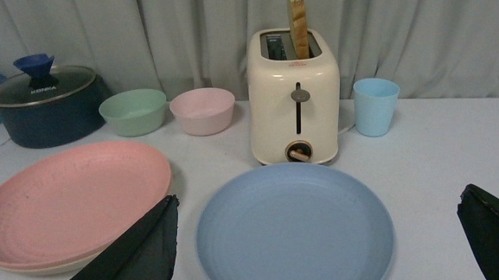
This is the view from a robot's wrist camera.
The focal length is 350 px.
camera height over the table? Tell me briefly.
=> The camera is at 33.7 cm.
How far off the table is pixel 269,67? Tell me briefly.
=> Its height is 16.1 cm.
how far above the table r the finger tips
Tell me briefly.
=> The tips are 26.7 cm up.
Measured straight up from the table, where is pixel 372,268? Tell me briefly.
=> Its height is 1.5 cm.
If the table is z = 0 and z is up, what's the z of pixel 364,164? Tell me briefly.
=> It's 0.0 cm up.
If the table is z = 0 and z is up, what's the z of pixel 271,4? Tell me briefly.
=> It's 20.5 cm up.
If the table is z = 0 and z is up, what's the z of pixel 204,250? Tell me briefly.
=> It's 2.1 cm up.
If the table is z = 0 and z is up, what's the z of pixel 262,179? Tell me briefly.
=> It's 2.2 cm up.
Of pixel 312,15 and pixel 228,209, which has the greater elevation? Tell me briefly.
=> It's pixel 312,15.
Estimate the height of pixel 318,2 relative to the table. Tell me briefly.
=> It's 21.0 cm up.
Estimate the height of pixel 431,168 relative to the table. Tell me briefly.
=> Its height is 0.0 cm.
